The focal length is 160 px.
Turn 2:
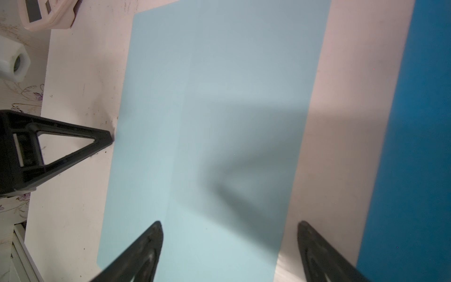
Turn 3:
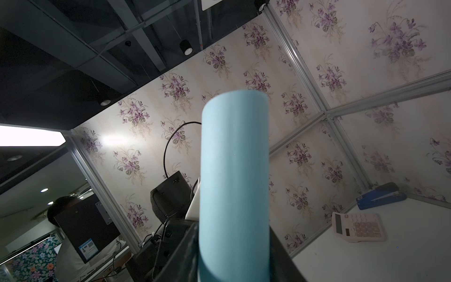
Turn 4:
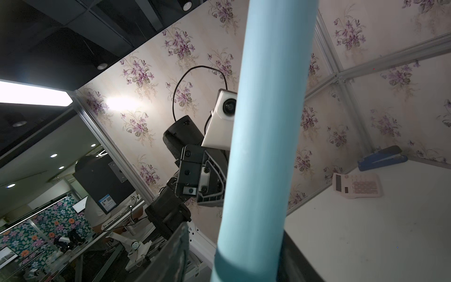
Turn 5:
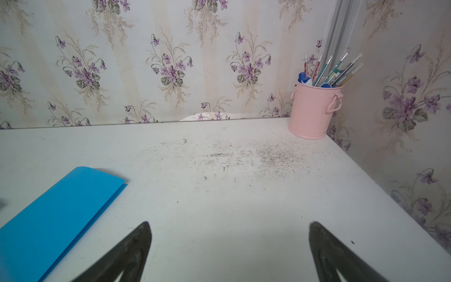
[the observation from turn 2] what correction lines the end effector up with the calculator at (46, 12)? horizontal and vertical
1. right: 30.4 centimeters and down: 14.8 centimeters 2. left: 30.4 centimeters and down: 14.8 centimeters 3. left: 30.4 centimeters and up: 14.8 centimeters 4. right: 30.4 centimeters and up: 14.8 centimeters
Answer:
3
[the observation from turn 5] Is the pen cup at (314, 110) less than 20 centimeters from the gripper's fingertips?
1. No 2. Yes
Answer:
1
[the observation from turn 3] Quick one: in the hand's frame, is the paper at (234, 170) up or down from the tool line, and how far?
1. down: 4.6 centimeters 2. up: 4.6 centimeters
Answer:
2
